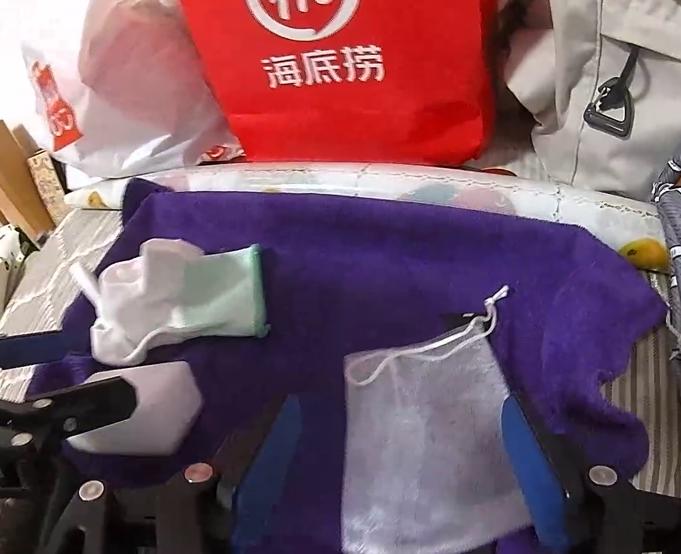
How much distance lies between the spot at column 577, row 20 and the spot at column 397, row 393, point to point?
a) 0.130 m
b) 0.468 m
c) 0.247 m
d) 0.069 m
c) 0.247 m

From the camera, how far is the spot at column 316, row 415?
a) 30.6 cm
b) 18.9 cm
b) 18.9 cm

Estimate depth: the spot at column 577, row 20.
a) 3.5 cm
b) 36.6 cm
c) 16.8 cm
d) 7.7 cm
c) 16.8 cm

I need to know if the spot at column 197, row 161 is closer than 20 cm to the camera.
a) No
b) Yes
a) No

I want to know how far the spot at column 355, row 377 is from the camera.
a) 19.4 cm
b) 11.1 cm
a) 19.4 cm

